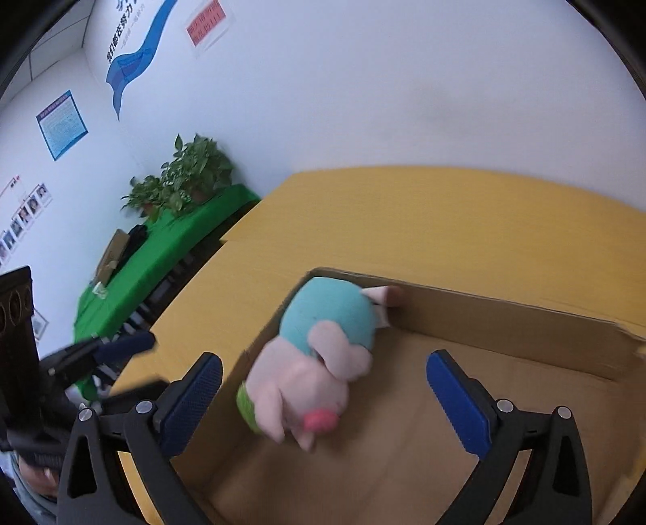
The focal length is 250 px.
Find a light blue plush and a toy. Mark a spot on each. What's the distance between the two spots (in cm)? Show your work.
Light blue plush: at (339, 301), depth ≈ 23.0 cm
Toy: at (294, 389), depth ≈ 19.1 cm
Offset in the image plane ≈ 8.0 cm
Depth offset = 23.0 - 19.1 = 3.9 cm
Total distance = √(offset in the image plane² + depth offset²) = √(8.0² + 3.9²) = 8.9 cm
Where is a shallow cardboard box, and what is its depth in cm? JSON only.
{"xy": [395, 462], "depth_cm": 18.6}
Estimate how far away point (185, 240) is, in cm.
92.6
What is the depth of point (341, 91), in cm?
52.6
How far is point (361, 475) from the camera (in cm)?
18.6
